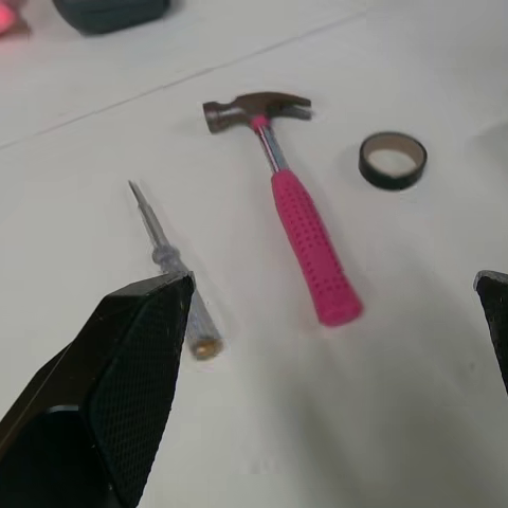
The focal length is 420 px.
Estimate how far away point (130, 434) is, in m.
0.067
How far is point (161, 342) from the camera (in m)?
0.080
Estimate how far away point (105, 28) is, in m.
0.353
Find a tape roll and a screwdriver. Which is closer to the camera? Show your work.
Tape roll: at (384, 142), depth: about 27.5 cm
Screwdriver: at (203, 338), depth: about 20.3 cm
Depths: 20.3 < 27.5
Closer to the camera: screwdriver
